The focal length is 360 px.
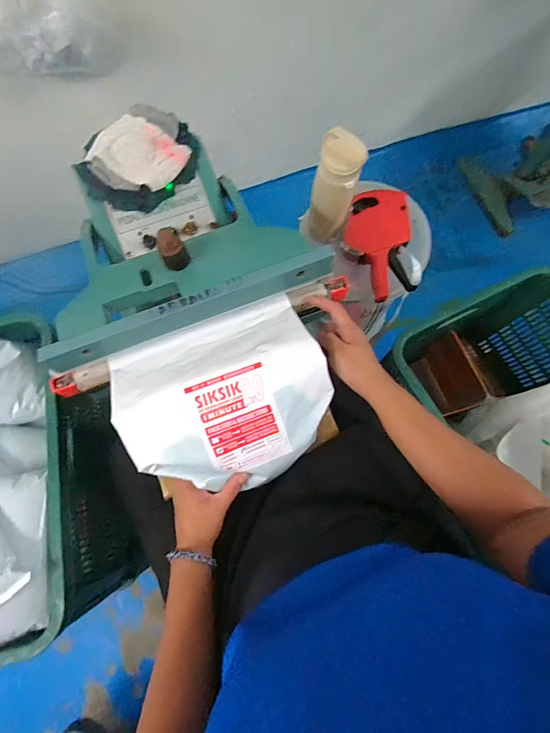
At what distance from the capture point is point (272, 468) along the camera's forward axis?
0.455 m

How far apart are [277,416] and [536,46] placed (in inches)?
56.34

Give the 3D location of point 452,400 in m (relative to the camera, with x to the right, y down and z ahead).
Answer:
(0.424, 0.082, 0.848)

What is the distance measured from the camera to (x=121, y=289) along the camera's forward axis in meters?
0.422

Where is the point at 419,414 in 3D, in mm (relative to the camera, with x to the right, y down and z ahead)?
(169, 57, 416)

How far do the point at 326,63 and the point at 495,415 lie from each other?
4.895 feet

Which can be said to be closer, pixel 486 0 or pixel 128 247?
pixel 128 247

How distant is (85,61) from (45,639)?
1.056 m

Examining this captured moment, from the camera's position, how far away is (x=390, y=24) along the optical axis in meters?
1.208

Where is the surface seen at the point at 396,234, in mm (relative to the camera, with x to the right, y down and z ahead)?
(232, -252, 681)

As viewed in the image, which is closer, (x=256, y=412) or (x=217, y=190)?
(x=256, y=412)

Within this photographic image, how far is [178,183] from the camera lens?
0.479 meters

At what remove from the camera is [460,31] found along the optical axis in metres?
1.142

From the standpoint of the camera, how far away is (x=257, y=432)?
42.6 cm

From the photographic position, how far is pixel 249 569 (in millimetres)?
436

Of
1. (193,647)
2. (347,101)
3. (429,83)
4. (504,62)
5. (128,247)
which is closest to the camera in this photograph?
(193,647)

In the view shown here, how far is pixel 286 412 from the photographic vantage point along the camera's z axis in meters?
0.426

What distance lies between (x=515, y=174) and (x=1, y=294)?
5.789 ft

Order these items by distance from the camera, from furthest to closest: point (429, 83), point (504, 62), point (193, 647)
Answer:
point (429, 83) > point (504, 62) > point (193, 647)

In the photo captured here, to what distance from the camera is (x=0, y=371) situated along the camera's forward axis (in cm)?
57.5

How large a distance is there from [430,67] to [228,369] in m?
1.499

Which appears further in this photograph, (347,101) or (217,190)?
(347,101)

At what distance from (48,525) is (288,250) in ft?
1.704
